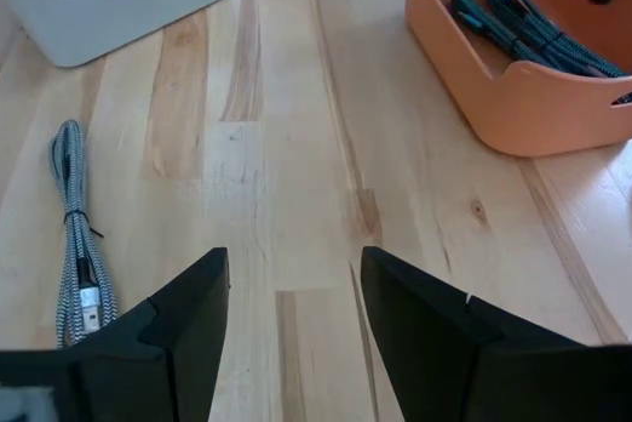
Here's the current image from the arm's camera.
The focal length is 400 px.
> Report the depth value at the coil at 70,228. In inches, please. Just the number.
9.0
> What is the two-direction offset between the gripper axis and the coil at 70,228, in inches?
left: 4.9 and down: 1.6
